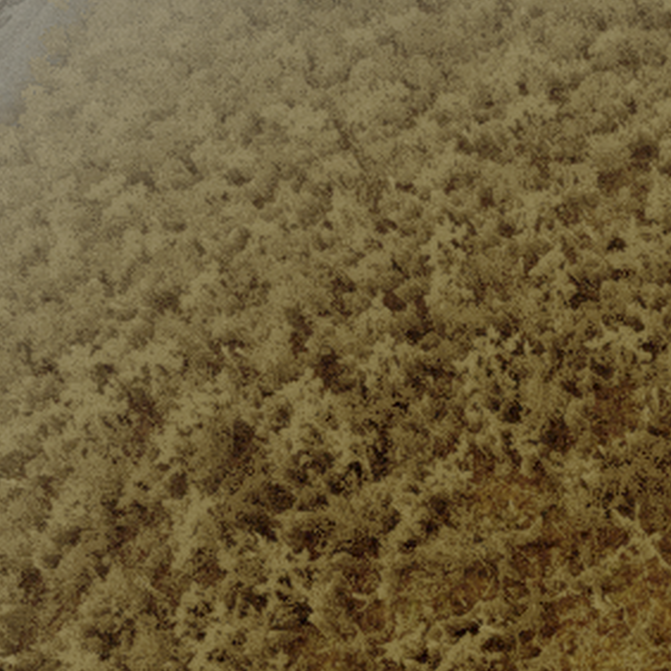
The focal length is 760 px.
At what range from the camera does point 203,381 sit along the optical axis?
8403 mm

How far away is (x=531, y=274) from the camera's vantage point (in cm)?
756

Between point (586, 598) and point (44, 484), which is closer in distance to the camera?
point (586, 598)

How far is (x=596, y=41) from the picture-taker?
931 cm

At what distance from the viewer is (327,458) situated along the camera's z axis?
307 inches

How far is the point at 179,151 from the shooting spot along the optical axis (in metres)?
11.9

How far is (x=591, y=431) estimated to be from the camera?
6605 millimetres

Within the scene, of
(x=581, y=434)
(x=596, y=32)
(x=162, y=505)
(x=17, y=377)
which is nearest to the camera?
(x=581, y=434)

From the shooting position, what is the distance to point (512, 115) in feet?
28.2

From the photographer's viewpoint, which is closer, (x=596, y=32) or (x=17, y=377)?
(x=596, y=32)

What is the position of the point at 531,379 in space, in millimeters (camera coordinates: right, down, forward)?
(1675, 352, 6458)

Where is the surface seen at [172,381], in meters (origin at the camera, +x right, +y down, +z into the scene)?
(-1.71, 0.41, 9.21)

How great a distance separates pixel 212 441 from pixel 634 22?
7.32 metres

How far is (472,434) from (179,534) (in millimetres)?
2645

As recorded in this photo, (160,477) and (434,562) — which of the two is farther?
(160,477)

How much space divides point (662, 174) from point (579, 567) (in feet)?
13.8

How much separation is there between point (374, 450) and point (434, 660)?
198 centimetres

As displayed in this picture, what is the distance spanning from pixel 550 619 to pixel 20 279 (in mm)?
8891

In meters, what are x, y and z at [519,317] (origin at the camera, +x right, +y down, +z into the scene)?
(1.76, -0.18, 7.15)

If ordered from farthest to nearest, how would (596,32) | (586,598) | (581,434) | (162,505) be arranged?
(596,32) > (162,505) > (581,434) > (586,598)

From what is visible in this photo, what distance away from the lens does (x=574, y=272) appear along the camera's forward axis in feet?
24.6

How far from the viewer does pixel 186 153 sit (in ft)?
39.2

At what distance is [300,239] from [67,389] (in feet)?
10.2
